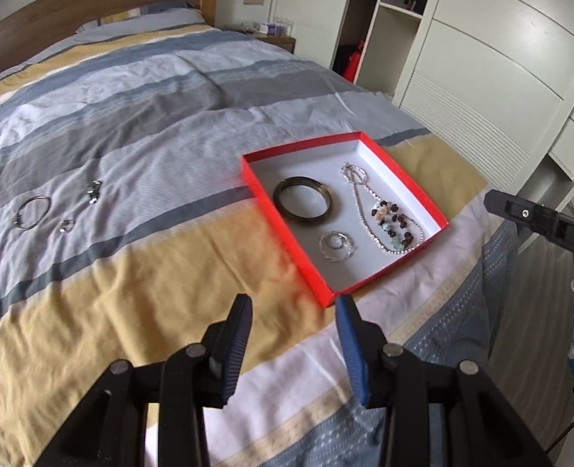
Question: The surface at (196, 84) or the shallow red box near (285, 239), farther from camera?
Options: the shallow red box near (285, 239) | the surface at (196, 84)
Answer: the surface at (196, 84)

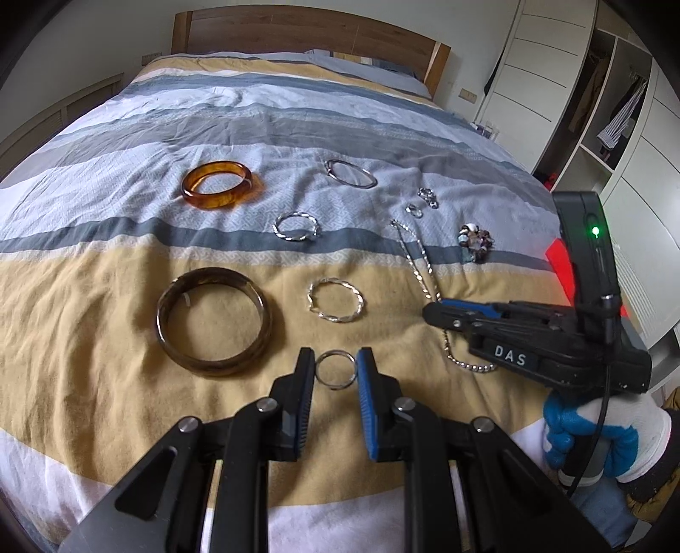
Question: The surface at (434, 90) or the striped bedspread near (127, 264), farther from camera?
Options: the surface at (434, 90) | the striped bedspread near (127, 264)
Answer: the surface at (434, 90)

